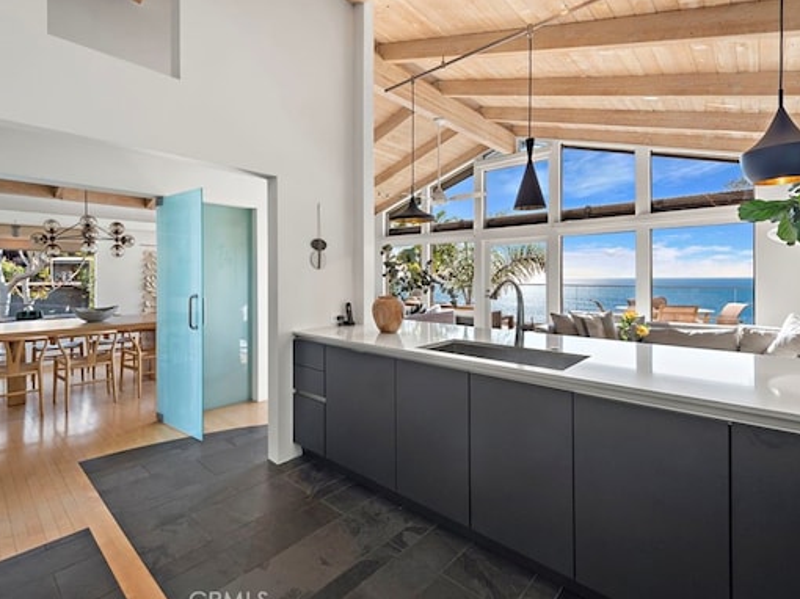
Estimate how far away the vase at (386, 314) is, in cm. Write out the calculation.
Edge pixels: (388, 294), (388, 334)
True span ~ 27.2 cm
Apparent span = 334 - 294 = 40 px
Focal length ~ 420 px
Distance = focal length * true span / apparent span = 420 * 27.2 / 40 = 285.6 cm
